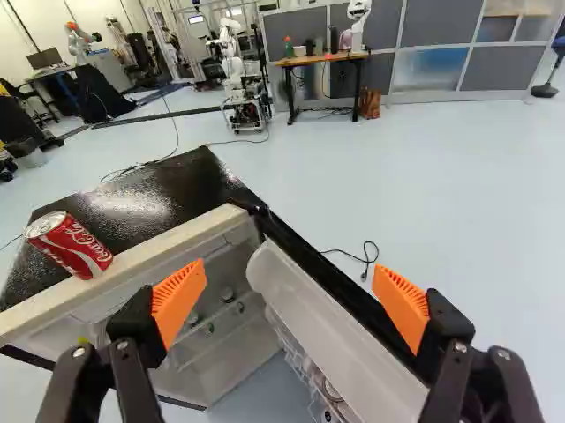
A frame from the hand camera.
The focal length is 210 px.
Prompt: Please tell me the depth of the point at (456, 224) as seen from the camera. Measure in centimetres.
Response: Somewhere near 133.9 cm.

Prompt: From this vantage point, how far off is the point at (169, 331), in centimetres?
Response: Maybe 12.6 cm.

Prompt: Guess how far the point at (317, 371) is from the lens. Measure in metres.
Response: Depth: 0.449 m.

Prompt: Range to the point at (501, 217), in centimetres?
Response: Depth: 133.9 cm.

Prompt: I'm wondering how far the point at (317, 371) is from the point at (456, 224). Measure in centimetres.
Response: Straight line: 137.1 cm.

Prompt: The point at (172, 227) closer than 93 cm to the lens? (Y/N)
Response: Y

